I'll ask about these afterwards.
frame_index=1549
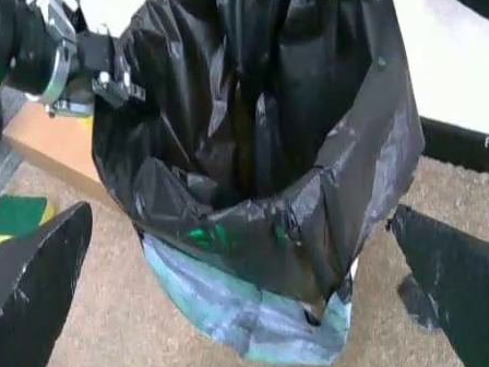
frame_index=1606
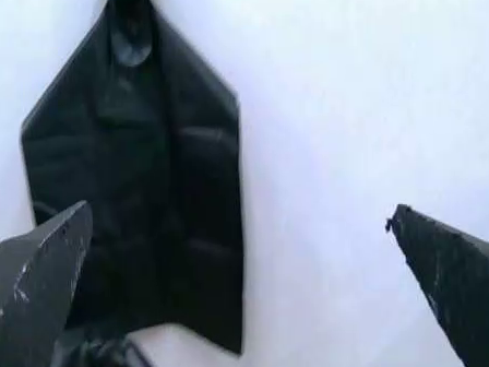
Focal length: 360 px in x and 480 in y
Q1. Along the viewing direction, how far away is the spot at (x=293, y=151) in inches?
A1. about 19.9in

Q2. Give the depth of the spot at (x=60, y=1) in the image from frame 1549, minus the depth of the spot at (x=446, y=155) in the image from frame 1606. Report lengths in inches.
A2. -8.7in

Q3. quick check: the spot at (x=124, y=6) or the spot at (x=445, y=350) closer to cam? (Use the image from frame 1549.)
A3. the spot at (x=445, y=350)

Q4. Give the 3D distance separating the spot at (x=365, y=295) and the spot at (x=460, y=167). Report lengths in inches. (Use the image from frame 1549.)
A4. about 8.9in

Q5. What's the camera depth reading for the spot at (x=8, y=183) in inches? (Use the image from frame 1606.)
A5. about 20.0in

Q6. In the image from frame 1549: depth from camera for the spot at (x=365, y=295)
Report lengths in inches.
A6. about 19.2in

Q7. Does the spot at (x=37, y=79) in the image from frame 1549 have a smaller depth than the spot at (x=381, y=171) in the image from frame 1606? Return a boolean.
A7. true

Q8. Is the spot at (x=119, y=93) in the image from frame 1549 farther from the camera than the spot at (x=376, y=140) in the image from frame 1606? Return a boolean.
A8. false

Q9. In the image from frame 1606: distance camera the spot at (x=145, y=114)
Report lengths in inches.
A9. about 17.9in

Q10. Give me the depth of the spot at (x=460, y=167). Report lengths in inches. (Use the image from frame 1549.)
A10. about 22.6in

